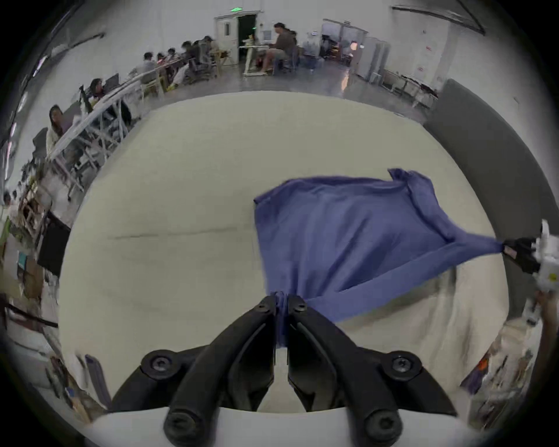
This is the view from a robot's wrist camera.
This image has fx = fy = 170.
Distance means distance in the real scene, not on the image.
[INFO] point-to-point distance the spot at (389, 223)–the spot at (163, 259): 474 millimetres
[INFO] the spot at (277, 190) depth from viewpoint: 319 millimetres
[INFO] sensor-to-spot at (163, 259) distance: 296 millimetres
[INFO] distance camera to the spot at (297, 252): 238 millimetres
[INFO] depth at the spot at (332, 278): 226 millimetres
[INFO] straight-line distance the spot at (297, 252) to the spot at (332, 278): 66 millimetres
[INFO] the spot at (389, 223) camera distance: 281 millimetres
